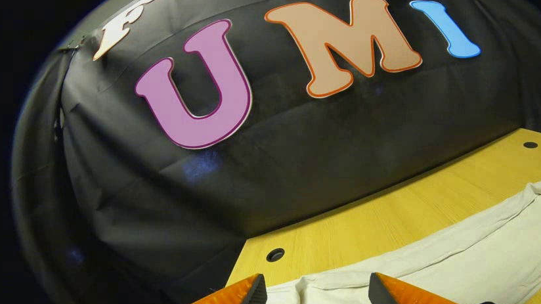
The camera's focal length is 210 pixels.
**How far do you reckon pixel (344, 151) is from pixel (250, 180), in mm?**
244 millimeters.

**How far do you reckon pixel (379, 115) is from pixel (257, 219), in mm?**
445 millimeters.

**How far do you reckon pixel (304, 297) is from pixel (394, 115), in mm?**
485 millimeters.

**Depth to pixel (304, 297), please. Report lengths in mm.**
262 millimeters.

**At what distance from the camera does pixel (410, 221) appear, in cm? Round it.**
33 centimeters.

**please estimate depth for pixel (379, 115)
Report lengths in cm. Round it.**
44 centimeters.

